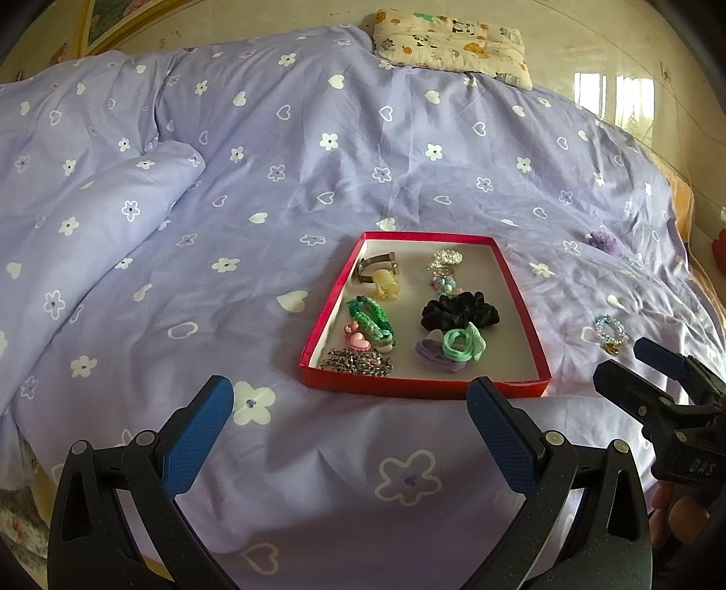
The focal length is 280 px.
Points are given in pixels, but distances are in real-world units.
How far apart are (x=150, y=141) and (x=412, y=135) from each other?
0.727 meters

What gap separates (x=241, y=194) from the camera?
562 millimetres

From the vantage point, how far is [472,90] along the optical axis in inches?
20.42

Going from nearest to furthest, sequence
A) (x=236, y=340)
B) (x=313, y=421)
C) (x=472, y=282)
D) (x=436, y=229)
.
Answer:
(x=313, y=421), (x=236, y=340), (x=472, y=282), (x=436, y=229)

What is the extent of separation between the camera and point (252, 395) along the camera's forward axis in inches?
8.17

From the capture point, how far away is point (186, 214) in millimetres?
535

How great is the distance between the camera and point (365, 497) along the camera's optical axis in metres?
0.143

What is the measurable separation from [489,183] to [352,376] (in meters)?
0.586

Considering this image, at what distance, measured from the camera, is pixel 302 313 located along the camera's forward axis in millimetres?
307

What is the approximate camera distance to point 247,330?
28.3cm

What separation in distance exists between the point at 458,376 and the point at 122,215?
59.6cm

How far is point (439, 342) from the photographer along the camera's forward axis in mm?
245

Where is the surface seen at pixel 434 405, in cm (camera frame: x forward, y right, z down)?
(18.8, 6.2, 7.7)

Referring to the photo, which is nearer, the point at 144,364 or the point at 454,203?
the point at 144,364

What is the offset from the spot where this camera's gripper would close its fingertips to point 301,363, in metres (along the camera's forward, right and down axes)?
(0.097, -0.040, 0.019)

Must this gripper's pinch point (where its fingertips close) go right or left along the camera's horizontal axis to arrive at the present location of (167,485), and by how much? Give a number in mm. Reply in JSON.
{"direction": "left", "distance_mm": 48}

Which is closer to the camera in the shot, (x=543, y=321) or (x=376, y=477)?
(x=376, y=477)

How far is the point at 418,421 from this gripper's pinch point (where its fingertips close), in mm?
81

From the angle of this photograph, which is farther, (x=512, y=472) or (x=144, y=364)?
(x=144, y=364)

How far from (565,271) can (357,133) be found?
0.505m

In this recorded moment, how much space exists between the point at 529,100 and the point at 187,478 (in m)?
0.912

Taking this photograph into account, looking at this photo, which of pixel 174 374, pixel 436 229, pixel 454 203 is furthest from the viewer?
pixel 454 203

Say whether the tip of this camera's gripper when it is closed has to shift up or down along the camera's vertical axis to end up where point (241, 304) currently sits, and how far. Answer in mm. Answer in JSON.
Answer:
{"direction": "up", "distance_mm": 28}

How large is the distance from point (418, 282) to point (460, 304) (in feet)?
0.261

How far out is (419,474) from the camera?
0.147 meters

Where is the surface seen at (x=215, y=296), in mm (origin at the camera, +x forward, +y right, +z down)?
(332, -172, -3)

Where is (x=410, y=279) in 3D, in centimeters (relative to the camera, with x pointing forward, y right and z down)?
(36.5, 8.1, -2.5)
